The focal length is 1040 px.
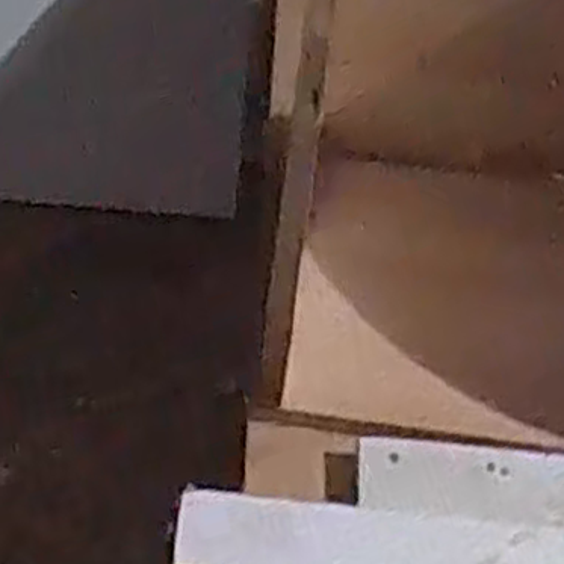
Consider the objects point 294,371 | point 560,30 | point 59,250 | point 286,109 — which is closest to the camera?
point 59,250

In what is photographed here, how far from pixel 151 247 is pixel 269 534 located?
0.621ft

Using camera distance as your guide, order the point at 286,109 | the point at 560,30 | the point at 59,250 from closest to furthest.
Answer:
the point at 59,250 → the point at 286,109 → the point at 560,30

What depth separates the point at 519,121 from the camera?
0.857 metres

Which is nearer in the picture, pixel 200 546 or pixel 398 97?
pixel 200 546

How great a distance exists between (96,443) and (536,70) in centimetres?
45.7

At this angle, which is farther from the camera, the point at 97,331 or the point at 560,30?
the point at 560,30

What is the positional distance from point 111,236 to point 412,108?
13.76 inches

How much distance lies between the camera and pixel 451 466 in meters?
0.720

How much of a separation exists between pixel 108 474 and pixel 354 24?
391 mm

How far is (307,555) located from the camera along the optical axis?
64.2 centimetres

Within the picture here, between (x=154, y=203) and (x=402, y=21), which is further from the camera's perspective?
(x=402, y=21)

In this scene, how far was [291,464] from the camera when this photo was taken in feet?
2.454

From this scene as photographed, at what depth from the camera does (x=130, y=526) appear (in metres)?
0.669

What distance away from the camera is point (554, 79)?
2.746 feet

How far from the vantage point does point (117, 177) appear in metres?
0.584

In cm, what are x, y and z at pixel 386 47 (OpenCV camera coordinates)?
(8.3, -18.7, 82.5)

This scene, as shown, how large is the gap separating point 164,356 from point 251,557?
0.131m

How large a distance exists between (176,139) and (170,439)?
196mm

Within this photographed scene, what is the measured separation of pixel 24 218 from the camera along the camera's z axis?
55.7cm

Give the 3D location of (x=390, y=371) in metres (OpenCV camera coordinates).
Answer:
(0.079, 0.064, 0.772)

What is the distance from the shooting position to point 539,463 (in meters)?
0.723

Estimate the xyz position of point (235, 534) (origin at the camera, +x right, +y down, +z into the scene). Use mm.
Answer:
(-29, 153, 647)
